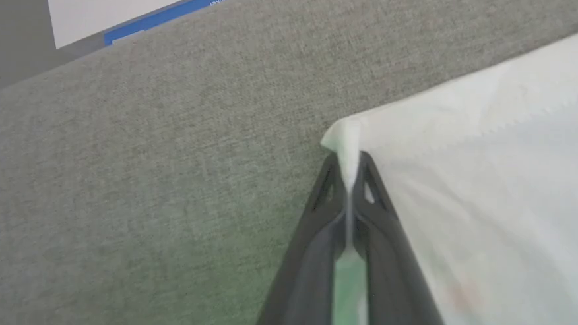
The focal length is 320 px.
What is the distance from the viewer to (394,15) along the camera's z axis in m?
0.11

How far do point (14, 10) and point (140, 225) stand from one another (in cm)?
70.5

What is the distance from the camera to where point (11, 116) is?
0.465ft

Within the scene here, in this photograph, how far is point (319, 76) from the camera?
111 millimetres

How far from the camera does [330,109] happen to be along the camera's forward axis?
0.356ft

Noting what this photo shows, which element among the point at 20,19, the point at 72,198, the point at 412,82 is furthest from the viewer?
the point at 20,19

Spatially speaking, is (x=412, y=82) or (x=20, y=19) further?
(x=20, y=19)

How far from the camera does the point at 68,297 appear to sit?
4.92 inches

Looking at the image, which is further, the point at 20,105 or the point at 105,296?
the point at 20,105

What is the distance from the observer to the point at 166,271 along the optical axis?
115mm

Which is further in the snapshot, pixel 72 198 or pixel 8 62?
pixel 8 62

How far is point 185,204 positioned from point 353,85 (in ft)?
0.23

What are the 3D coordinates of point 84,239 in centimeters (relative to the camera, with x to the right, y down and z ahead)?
(-7.1, 2.7, 12.5)

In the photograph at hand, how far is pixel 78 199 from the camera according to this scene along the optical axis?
127mm

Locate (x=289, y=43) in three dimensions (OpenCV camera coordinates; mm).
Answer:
(0, -43, 115)

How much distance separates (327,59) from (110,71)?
8.4 centimetres

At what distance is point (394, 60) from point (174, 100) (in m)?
0.08

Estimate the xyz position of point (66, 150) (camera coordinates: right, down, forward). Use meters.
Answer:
(-0.082, -0.005, 0.131)

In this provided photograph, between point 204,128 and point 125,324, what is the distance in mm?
71

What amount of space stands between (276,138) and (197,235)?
0.134 ft

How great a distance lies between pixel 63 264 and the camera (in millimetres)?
126

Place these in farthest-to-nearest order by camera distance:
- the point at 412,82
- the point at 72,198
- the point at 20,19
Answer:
1. the point at 20,19
2. the point at 72,198
3. the point at 412,82

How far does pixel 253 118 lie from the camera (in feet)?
0.37
